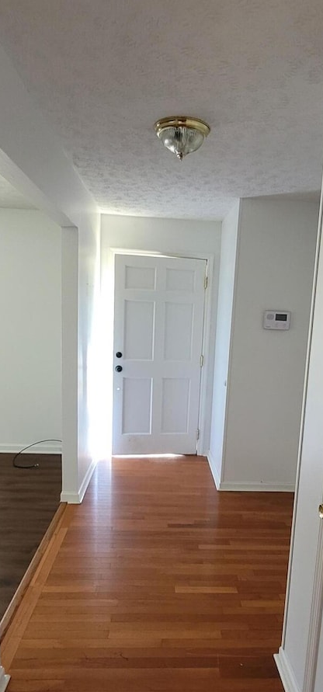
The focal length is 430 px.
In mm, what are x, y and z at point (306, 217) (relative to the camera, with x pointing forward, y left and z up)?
(3291, -1094, 950)

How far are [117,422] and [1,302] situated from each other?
158 cm

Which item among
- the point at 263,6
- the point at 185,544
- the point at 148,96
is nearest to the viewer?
the point at 263,6

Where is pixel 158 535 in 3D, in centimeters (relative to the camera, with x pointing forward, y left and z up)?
(266, 2, -124)

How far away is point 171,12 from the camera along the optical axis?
4.40 ft

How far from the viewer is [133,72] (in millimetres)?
1663

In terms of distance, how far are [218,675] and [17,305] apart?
11.6 ft

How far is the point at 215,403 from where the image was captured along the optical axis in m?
4.03

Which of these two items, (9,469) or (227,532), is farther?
(9,469)

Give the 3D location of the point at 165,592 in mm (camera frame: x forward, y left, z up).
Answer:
(2079, -21, -1277)

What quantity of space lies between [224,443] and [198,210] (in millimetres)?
1959

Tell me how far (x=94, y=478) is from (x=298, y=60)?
3182 mm

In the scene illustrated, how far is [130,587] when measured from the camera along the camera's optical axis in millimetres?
2118

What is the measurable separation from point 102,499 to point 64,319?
1385 millimetres

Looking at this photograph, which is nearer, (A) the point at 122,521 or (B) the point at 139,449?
(A) the point at 122,521

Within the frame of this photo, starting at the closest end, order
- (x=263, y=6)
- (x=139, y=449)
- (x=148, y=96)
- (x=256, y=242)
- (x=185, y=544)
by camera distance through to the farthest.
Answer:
(x=263, y=6), (x=148, y=96), (x=185, y=544), (x=256, y=242), (x=139, y=449)

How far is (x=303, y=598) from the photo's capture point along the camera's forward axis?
1.43 metres

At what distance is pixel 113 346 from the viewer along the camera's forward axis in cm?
412

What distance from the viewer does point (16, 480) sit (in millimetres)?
3571

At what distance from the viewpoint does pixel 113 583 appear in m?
2.15

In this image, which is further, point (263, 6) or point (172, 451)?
point (172, 451)

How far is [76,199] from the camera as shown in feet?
9.59

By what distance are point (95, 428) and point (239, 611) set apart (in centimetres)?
241
